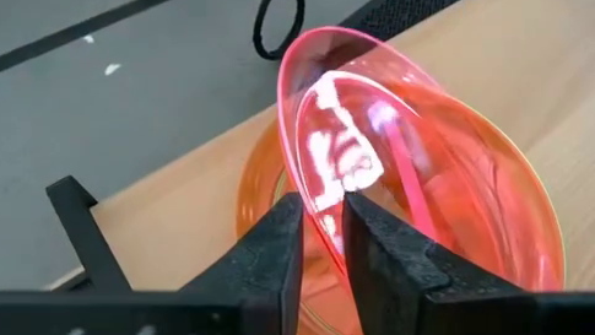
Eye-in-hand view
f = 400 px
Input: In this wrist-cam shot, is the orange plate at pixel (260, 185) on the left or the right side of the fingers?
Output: left
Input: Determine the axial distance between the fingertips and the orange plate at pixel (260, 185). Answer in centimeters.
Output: roughly 7.3 cm
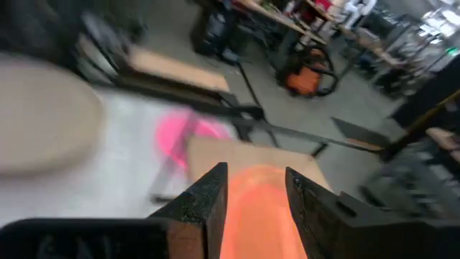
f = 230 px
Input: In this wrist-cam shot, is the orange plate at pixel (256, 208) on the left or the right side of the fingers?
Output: right
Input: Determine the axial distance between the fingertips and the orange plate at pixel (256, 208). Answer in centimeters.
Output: roughly 8.5 cm
